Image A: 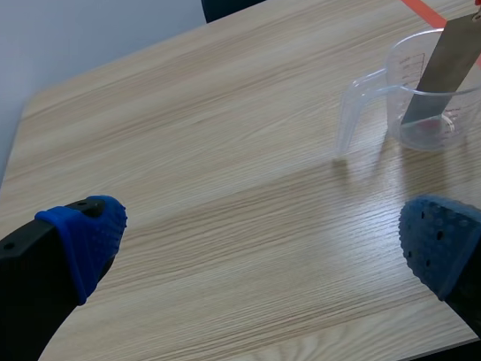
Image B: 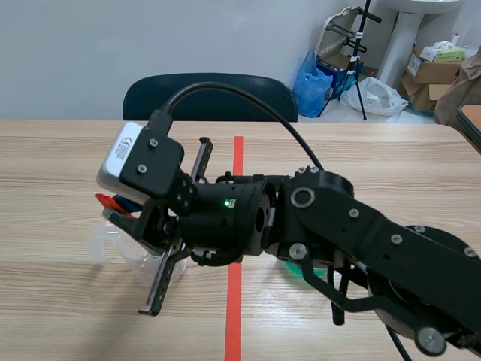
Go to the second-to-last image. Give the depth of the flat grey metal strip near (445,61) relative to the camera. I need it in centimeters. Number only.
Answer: 29.0
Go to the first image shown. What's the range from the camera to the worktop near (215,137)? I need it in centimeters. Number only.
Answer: 44.9
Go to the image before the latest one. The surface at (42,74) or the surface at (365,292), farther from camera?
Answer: surface at (42,74)
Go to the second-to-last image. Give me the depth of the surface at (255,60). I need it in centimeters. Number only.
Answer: 52.7
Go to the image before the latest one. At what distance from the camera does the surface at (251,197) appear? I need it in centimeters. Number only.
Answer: 37.7
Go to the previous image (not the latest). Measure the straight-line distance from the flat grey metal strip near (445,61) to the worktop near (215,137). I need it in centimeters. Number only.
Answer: 25.9
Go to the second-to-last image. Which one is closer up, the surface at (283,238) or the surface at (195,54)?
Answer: surface at (283,238)
